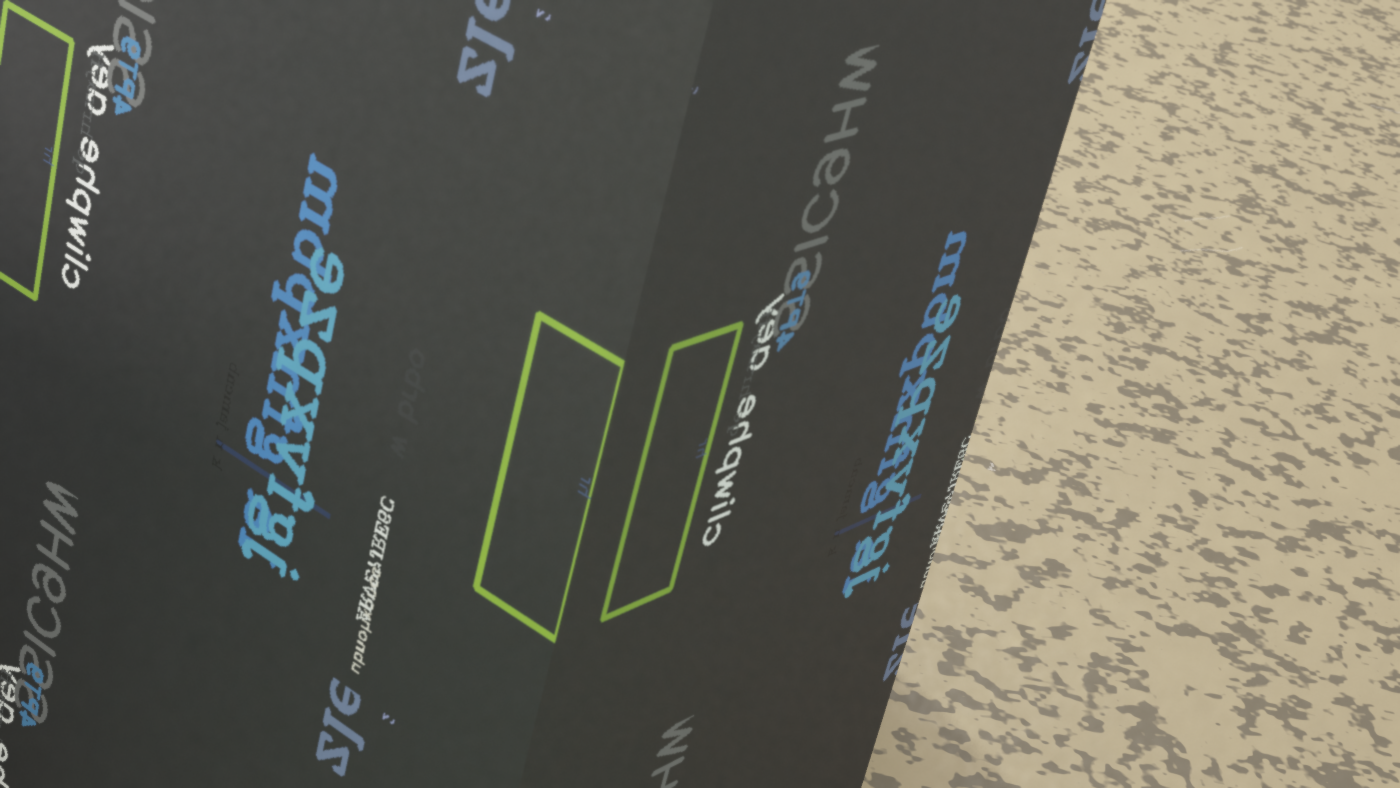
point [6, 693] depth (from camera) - 284 mm
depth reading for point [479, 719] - 244 mm
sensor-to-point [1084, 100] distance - 716 mm
